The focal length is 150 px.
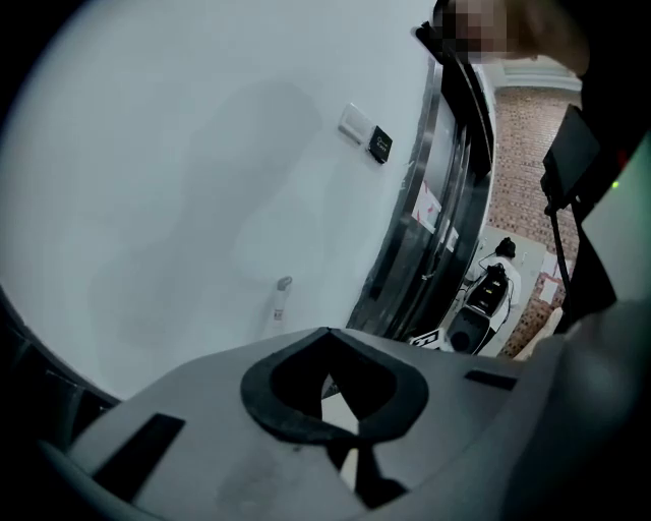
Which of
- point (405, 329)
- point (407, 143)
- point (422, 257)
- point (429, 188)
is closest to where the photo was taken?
point (407, 143)

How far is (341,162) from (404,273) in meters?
1.046

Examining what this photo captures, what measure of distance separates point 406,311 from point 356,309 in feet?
3.492

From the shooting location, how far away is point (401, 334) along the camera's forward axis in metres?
1.577

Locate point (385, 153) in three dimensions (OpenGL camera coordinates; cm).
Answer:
(18.0, 33.2, -40.9)

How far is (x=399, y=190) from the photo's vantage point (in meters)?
0.509

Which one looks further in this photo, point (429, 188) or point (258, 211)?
point (429, 188)

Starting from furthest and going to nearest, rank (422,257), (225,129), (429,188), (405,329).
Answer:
(405,329), (422,257), (429,188), (225,129)

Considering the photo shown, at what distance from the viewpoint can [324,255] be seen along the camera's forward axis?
1.440ft

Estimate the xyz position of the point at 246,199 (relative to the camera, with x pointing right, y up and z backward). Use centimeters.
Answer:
(-16.7, 12.2, -28.5)

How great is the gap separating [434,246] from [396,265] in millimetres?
512

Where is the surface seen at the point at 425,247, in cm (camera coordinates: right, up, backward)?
(86.6, 9.8, -122.0)

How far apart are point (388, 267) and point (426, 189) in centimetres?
80.6

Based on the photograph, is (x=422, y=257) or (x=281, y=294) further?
(x=422, y=257)

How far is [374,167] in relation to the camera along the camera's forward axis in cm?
42.2

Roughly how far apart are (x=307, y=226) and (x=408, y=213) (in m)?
0.386

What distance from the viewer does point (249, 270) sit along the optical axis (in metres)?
0.338

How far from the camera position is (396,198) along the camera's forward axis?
0.513 meters

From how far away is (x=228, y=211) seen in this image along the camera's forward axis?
10.75 inches

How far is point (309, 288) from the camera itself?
449 mm

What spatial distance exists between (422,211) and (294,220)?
1036 millimetres

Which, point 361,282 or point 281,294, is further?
point 361,282

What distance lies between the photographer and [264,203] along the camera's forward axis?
30.6cm
